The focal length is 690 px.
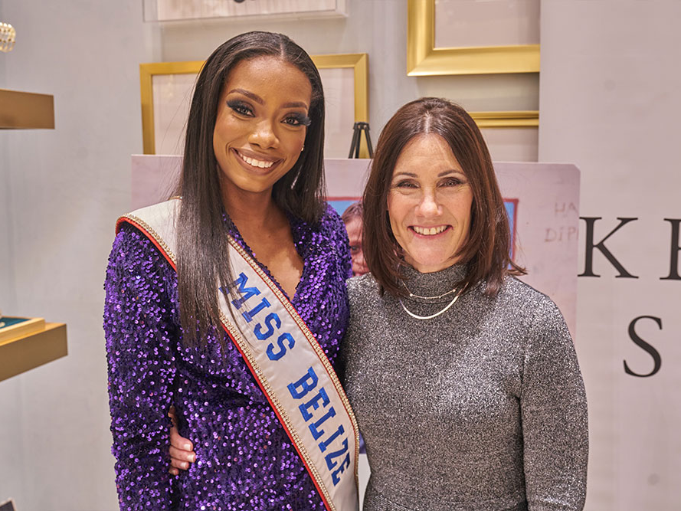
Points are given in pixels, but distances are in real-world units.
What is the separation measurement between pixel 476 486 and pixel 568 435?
0.55ft

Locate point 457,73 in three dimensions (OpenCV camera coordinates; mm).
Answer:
(302, -470, 1777)

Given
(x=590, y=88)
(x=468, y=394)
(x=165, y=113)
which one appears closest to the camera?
(x=468, y=394)

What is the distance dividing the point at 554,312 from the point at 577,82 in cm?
81

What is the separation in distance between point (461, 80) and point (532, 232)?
481 mm

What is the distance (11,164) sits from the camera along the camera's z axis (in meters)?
2.20

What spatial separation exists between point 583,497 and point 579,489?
0.7 inches

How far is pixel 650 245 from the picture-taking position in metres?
1.66

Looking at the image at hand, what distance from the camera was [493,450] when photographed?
3.53 feet

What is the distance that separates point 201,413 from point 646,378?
1.14m

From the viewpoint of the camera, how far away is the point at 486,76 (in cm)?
179

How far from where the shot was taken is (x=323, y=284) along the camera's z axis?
1.24m

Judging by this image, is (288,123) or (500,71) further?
(500,71)

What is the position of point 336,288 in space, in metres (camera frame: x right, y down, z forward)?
(-0.01, 0.06, 1.25)

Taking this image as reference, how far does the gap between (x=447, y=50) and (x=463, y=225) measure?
33.1 inches

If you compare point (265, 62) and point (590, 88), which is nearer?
point (265, 62)

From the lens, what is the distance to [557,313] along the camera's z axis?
1.06m

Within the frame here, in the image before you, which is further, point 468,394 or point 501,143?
point 501,143

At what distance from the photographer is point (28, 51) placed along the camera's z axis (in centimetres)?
213

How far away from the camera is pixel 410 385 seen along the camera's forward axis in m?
1.11

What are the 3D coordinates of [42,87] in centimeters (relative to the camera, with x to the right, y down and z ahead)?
(-93, -52, 214)

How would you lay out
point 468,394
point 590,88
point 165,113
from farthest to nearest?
point 165,113 > point 590,88 > point 468,394

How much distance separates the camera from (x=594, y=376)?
173 centimetres
